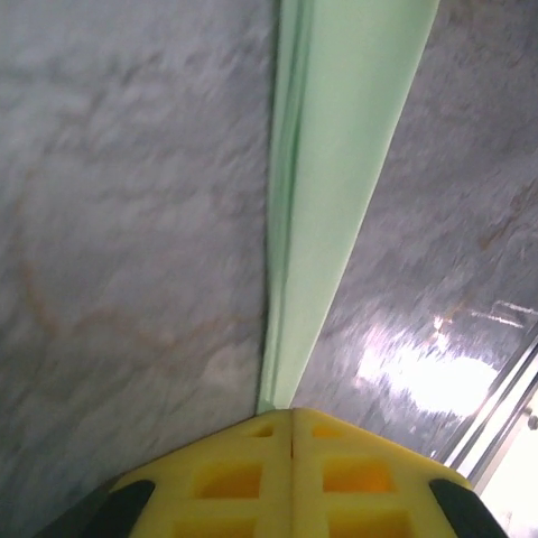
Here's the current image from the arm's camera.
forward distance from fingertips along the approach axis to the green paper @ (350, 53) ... 2cm.
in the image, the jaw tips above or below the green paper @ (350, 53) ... Below.
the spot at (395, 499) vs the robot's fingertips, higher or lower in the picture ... Lower.
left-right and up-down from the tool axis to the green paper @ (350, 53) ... Right by 1cm and up by 7cm.
